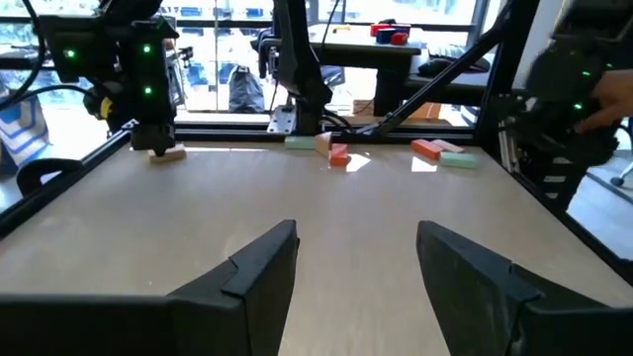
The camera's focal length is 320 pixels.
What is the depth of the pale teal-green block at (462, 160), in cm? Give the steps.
True size: about 6.4 cm
Edge pixels: (440, 158), (477, 162)
Size in the image = sqrt((477 - 440)^2 + (162 - 158)^2) = 37 px
Depth = focal length * true size / size in the image = 320 * 6.4 / 37 = 55.4 cm
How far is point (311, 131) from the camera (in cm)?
64.7
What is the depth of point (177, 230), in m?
0.405
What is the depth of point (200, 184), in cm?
50.3
